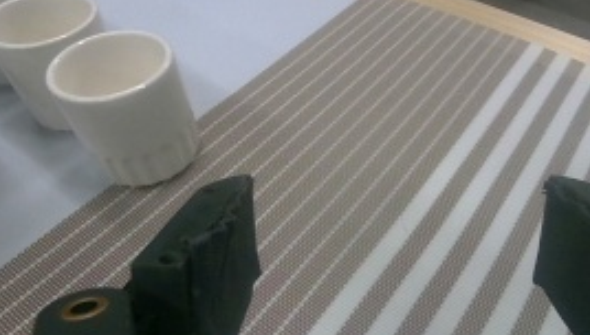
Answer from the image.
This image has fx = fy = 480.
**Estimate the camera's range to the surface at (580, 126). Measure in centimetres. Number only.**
30.4

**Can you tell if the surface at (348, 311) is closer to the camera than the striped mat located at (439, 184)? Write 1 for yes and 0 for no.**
1

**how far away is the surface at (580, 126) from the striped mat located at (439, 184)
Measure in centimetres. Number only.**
11.6

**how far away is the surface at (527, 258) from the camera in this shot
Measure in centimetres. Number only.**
24.2

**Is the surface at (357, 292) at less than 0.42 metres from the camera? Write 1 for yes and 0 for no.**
1

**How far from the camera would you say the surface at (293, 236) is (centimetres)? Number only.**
26.3

